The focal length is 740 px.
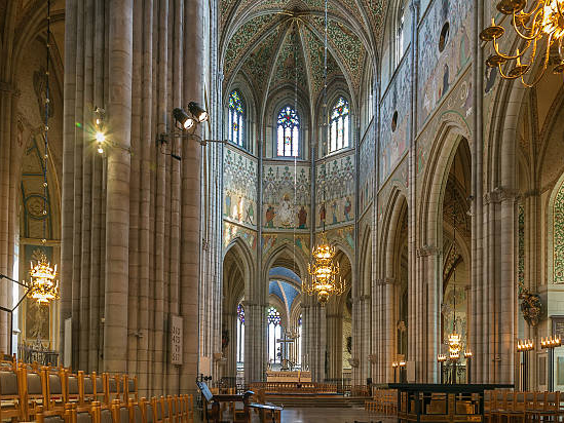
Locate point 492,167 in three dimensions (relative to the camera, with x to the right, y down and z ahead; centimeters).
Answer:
(487, -101, 1710)

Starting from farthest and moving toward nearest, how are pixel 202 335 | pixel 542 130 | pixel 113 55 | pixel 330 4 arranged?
1. pixel 330 4
2. pixel 202 335
3. pixel 542 130
4. pixel 113 55

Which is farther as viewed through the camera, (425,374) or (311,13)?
(311,13)

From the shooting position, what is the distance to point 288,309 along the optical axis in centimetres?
5834

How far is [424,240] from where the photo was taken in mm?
24262

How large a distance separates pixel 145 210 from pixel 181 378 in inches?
131

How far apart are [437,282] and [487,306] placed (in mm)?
7385

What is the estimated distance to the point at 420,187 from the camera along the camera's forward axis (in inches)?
962

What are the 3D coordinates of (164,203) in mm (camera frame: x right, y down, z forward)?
(-2171, -143, 13759)

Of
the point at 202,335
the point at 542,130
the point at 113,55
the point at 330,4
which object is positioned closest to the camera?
the point at 113,55

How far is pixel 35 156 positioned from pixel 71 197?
1451 centimetres

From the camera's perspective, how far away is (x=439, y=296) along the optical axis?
24.1m

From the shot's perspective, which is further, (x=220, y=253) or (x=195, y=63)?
(x=220, y=253)

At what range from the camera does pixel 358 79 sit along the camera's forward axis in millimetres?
37534

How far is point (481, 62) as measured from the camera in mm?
17964

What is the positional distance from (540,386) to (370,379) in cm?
1085

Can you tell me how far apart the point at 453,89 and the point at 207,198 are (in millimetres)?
11809

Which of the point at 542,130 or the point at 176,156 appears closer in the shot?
the point at 176,156

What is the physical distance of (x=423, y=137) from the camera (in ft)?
79.1

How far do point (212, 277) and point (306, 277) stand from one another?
1107cm

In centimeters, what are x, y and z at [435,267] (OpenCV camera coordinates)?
(496, 181, 2398)

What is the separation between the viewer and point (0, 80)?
22.1 m

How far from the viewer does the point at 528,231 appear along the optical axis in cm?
2343
